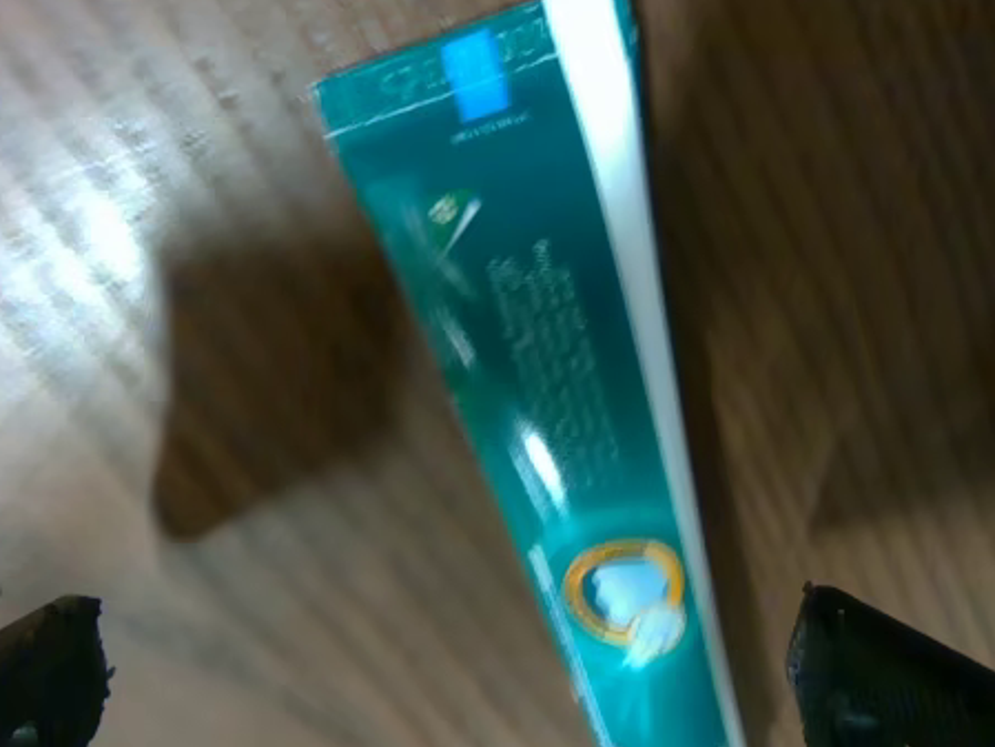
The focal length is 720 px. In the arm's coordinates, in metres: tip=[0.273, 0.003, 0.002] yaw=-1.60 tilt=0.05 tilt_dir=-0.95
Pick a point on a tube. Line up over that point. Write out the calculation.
Tube: at (484, 120)
Spot straight below the gripper: (422, 553)
Offset right in the picture: about 0.006 m
Offset up in the picture: about 0.062 m
Picture right, in the arm's axes = (cos(yaw), sin(yaw)) = (cos(-1.60), sin(-1.60)) = (-0.029, -1.000)
Picture up, in the arm's axes = (-sin(yaw), cos(yaw)) = (1.000, -0.029)
Move = offset right * picture right + offset up * picture up = 0.006 * (-0.029, -1.000) + 0.062 * (1.000, -0.029) = (0.062, -0.008) m
New position = tip + move = (0.273, 0.003) + (0.062, -0.008) = (0.335, -0.005) m
Distance to move = sqrt(0.062^2 + (-0.008)^2) = 0.063 m
Lined up already (within 0.02 m)? 0.063 >= 0.02, so no
